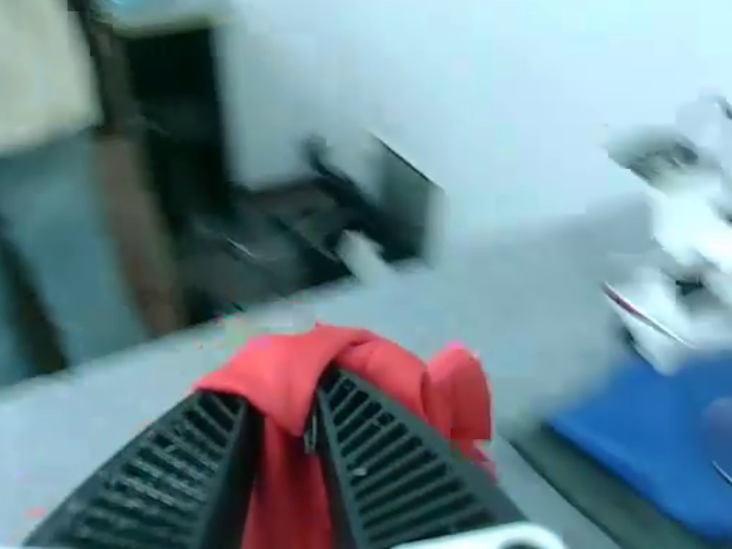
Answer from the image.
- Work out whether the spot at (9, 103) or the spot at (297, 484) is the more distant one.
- the spot at (9, 103)
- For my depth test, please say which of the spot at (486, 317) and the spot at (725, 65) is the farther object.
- the spot at (725, 65)
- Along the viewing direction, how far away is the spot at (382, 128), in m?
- 1.540 meters
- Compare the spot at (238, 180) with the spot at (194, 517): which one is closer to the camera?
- the spot at (194, 517)
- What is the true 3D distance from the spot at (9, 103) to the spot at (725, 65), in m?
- 0.924 meters
